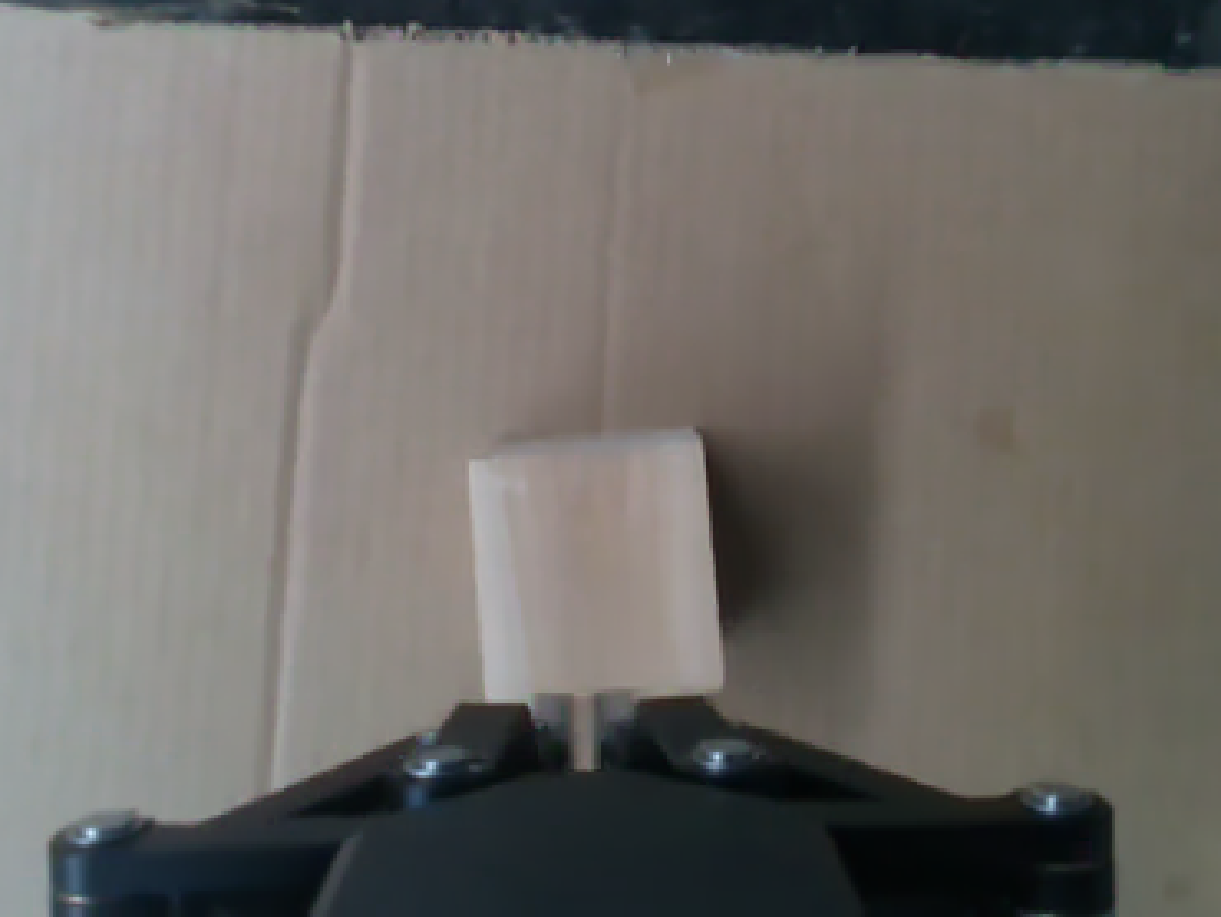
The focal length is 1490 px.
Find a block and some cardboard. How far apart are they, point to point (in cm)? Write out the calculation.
Block: at (589, 506), depth ≈ 36.0 cm
Cardboard: at (1146, 354), depth ≈ 42.1 cm
Gap in the image plane ≈ 16.0 cm
Depth gap = 42.1 - 36.0 = 6.1 cm
Straight-line distance = sqrt(gap in the image plane^2 + depth gap^2) = sqrt(16.0^2 + 6.1^2) = 17.1 cm
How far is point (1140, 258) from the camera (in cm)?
42.2
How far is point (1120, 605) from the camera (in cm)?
41.9
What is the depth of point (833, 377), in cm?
42.1
